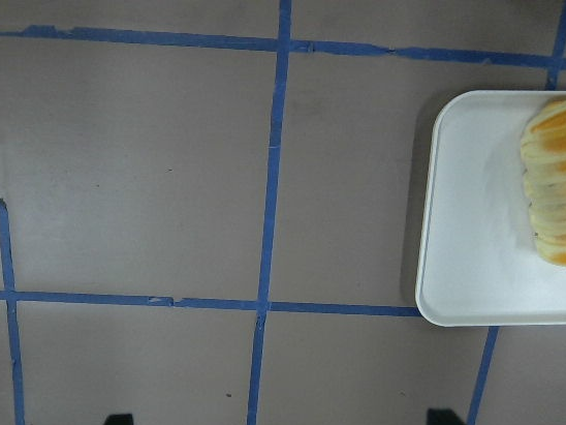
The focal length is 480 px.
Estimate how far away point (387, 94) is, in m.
0.416
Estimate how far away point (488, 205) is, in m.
0.446
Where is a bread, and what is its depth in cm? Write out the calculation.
Pixel: (545, 139)
Endpoints: (545, 105), (545, 260)
Size in the image = 260 − 105 = 155 px
True size ≈ 13.7 cm
Depth = focal length × true size ÷ size in the image = 480 × 13.7 ÷ 155 = 42.4 cm
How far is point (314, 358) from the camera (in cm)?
49.2
